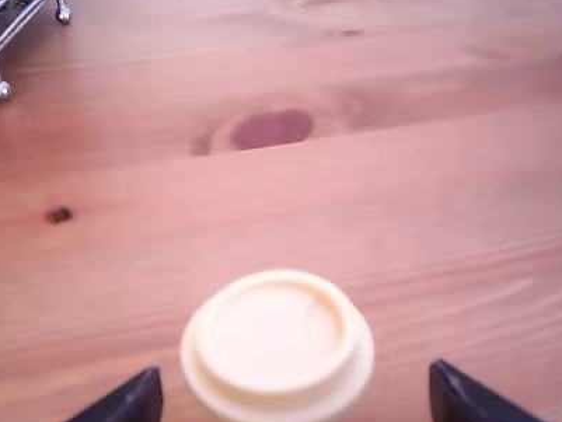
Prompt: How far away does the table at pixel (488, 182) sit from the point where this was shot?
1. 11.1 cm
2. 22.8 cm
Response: 2

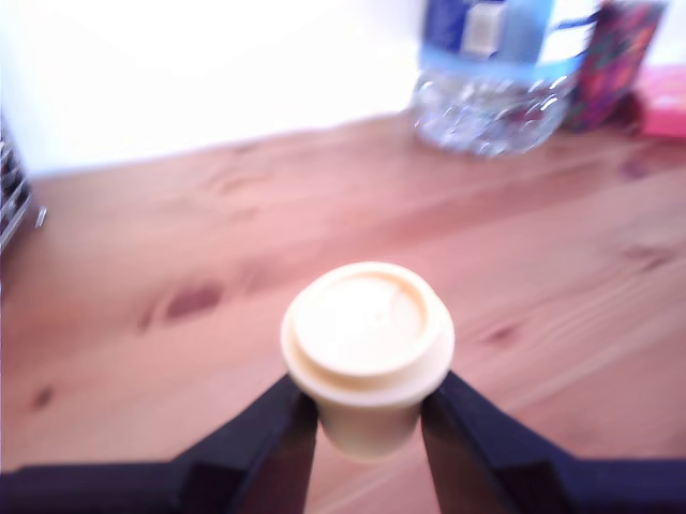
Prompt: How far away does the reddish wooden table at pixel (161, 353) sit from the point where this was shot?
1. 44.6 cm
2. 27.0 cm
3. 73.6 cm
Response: 2

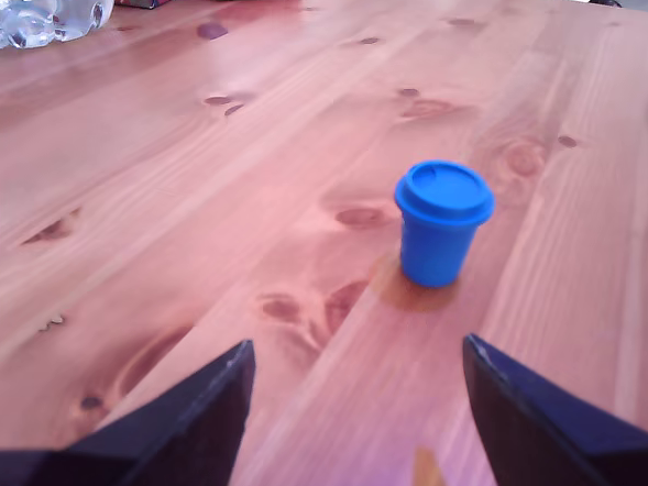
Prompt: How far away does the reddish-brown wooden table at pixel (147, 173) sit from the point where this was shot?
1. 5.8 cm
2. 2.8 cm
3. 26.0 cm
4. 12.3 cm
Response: 3

